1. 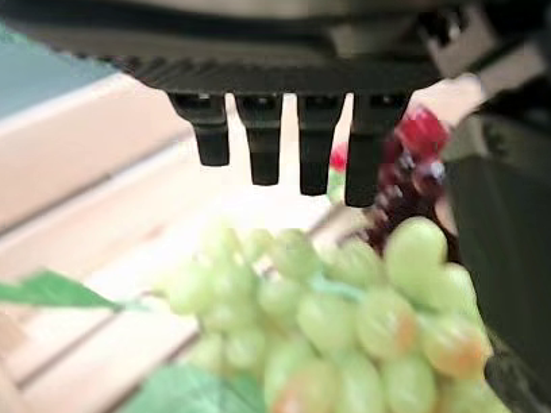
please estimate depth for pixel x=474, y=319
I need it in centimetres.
16.0 cm.
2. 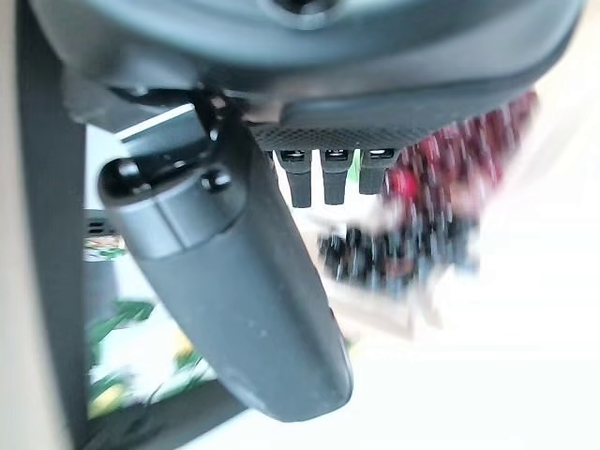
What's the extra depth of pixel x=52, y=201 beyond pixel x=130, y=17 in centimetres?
3.9 cm.
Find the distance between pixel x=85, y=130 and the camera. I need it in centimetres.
8.1 cm.
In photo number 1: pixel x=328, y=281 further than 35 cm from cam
No.
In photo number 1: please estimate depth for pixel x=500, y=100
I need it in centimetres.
6.2 cm.
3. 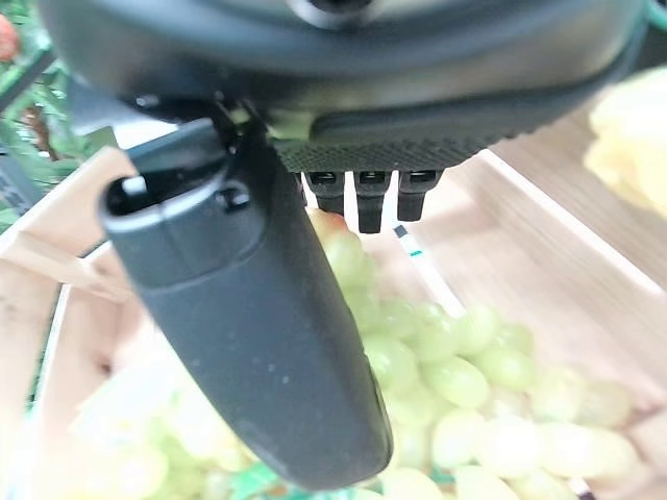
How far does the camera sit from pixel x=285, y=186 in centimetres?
6.0 cm.
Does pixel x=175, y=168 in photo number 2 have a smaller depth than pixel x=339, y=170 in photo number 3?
Yes.
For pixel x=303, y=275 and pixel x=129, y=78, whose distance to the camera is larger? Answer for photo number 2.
Pixel x=303, y=275.
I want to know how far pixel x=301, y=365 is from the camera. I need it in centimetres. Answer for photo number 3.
6.9 cm.
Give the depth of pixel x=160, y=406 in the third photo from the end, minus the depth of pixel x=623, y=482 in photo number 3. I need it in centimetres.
8.6 cm.
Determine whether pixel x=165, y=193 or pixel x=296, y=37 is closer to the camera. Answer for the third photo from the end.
Pixel x=296, y=37.
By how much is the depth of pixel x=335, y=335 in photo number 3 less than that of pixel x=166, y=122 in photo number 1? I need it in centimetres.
27.0 cm.
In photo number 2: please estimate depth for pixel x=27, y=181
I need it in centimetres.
6.8 cm.
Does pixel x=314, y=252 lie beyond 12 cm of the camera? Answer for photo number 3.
No.
